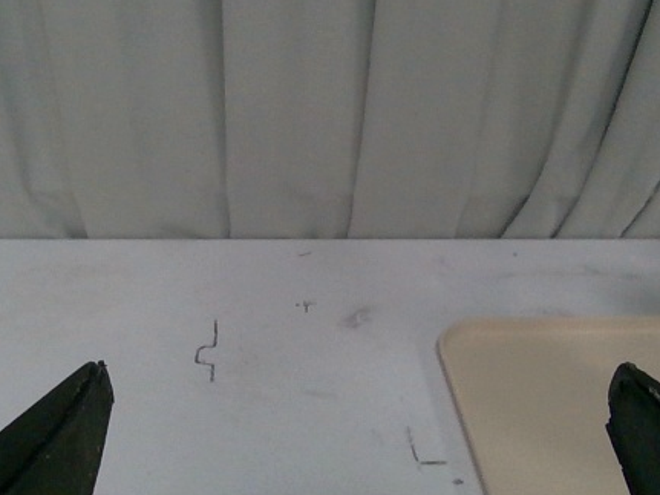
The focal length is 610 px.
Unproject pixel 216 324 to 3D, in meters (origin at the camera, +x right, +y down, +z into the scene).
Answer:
(-0.095, 0.064, 0.506)

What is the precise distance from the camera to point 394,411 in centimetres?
43.4

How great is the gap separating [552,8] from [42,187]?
0.478m

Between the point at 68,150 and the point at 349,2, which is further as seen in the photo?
the point at 68,150

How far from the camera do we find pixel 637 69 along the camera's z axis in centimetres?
52.3

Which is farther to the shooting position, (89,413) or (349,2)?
(349,2)

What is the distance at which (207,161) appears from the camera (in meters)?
0.555

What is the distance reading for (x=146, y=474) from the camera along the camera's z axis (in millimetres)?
377

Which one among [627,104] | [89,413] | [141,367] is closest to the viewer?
[89,413]

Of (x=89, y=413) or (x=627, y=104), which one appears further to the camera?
(x=627, y=104)

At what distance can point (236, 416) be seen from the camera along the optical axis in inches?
16.62

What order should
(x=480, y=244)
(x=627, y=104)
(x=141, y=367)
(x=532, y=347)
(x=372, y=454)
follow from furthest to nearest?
(x=480, y=244) > (x=627, y=104) > (x=532, y=347) > (x=141, y=367) > (x=372, y=454)

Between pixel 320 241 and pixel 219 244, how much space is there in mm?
103

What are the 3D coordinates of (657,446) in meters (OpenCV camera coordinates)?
(0.047, 0.029, 0.091)

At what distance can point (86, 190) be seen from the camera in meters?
0.562

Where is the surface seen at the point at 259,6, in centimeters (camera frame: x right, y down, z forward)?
(-5.5, -18.6, 46.7)

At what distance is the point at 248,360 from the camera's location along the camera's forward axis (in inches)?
18.58

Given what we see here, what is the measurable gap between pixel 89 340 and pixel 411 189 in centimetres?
31.9

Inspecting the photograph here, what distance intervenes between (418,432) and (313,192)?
0.255m

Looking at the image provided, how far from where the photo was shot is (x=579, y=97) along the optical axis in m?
0.535

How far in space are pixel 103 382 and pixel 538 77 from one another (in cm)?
51.4

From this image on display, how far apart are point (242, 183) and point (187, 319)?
0.461 ft

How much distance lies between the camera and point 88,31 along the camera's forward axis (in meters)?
0.466
